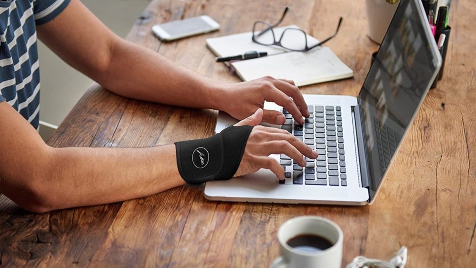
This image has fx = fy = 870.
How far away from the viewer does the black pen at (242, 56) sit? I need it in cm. 171.9
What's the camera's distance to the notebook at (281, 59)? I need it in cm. 171.4
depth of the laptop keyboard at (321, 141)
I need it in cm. 146.6
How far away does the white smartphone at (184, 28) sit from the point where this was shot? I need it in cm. 184.3
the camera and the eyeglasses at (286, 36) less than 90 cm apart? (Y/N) N
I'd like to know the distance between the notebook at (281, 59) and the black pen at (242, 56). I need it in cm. 7.6
